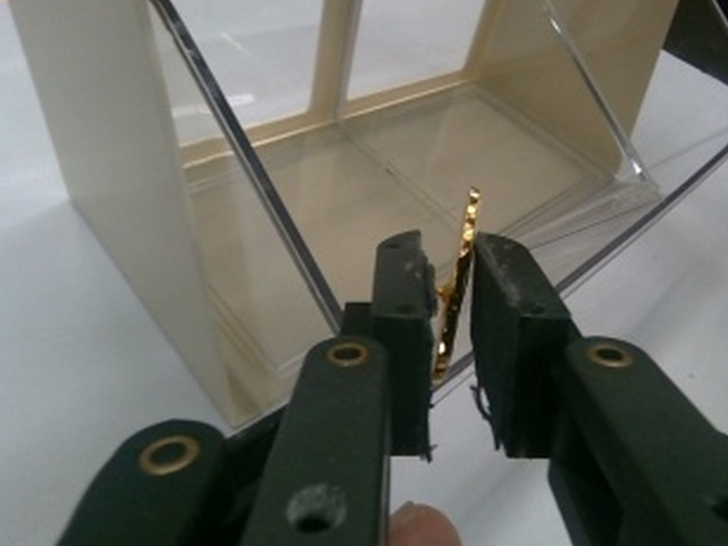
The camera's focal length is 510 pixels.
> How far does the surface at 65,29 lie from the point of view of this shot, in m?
0.132 meters from the camera.
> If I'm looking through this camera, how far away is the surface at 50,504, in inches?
I'd say 5.7 inches.
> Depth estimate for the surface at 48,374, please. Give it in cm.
That's 16.9 centimeters.
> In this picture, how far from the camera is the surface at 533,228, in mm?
About 257 millimeters.
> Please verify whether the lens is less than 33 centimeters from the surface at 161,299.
Yes
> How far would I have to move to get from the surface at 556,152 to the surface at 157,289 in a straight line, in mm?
It comes to 246 millimeters.
